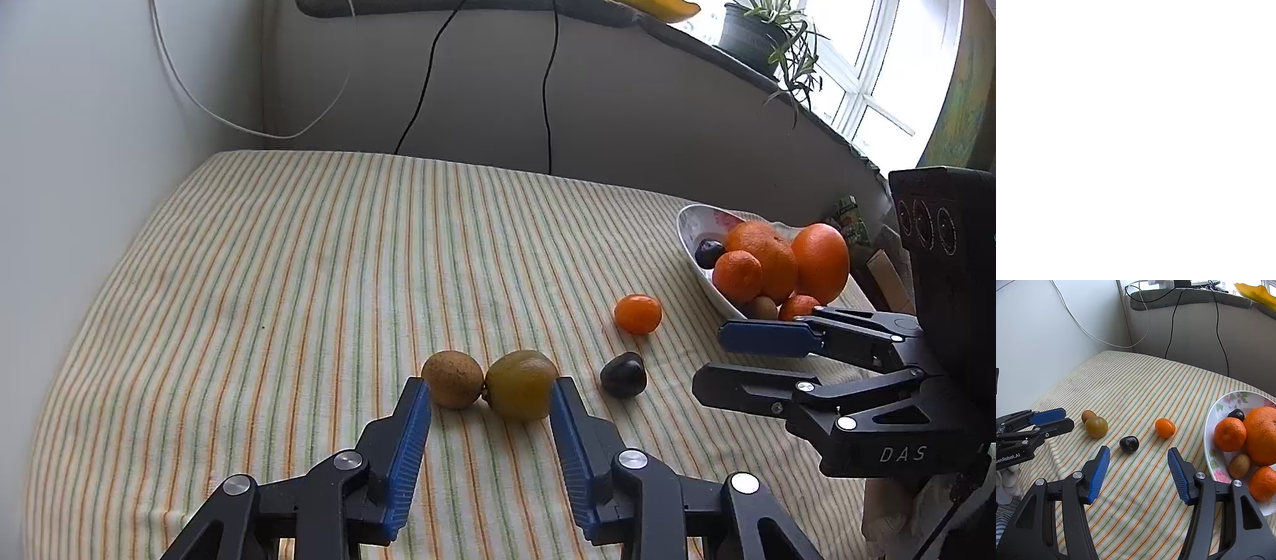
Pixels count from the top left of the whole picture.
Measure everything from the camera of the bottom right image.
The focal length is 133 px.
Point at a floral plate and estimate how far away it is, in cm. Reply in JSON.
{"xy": [1218, 407], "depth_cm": 15.0}
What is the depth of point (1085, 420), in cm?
20.0
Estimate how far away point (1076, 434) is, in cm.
20.2
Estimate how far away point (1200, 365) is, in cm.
41.1
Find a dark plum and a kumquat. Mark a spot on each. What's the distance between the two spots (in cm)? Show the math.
Dark plum: at (1129, 444), depth ≈ 15.8 cm
Kumquat: at (1165, 427), depth ≈ 16.3 cm
Offset across the image ≈ 4.8 cm
Depth offset = 16.3 - 15.8 = 0.5 cm
Total distance = √(offset across the image² + depth offset²) = √(4.8² + 0.5²) = 4.8 cm
